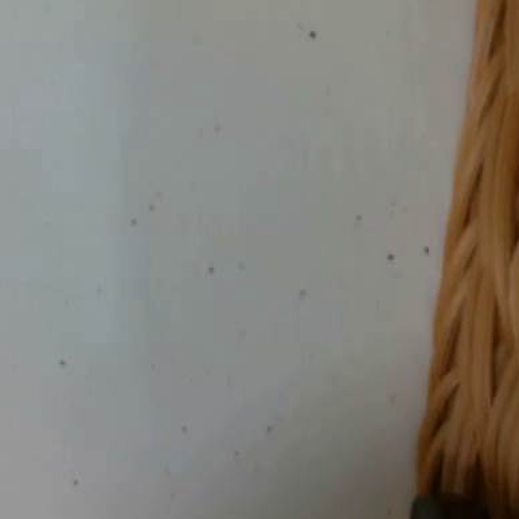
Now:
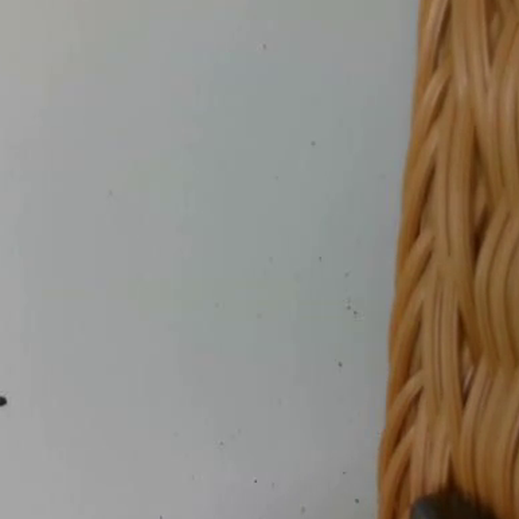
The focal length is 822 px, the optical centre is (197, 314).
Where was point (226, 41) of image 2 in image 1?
out of view
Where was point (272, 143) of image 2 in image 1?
out of view
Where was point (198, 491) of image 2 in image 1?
[144, 300]
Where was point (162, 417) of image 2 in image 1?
[46, 194]
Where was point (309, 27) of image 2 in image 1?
out of view
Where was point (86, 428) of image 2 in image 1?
out of view
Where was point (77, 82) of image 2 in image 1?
out of view
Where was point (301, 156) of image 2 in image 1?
out of view
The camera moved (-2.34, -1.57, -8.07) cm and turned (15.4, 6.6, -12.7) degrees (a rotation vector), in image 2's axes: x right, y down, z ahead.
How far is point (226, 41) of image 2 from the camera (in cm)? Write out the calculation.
Same point in image 1: out of view, so can't triangulate
Depth ≈ 19.4 cm
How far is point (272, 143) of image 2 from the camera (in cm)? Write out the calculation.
Same point in image 1: out of view, so can't triangulate
Depth ≈ 20.0 cm
